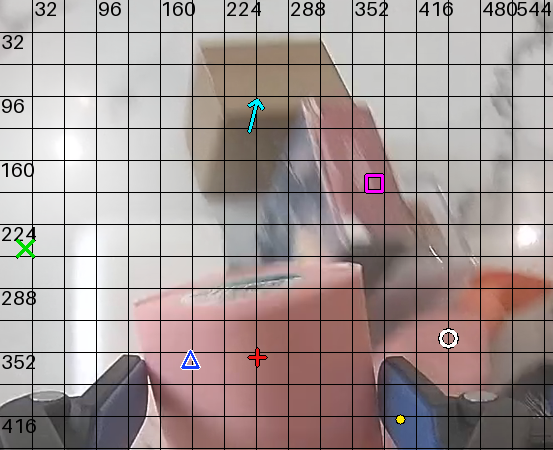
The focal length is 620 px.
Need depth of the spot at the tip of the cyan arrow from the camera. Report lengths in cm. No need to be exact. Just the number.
25

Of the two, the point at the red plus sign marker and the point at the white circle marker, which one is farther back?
point at the white circle marker

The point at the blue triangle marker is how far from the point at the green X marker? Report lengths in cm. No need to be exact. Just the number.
16

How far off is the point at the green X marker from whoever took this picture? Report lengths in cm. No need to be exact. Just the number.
25

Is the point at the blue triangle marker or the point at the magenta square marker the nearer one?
point at the blue triangle marker

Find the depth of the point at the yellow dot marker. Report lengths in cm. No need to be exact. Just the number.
12

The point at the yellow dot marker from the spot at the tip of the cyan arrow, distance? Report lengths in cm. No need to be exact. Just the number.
16

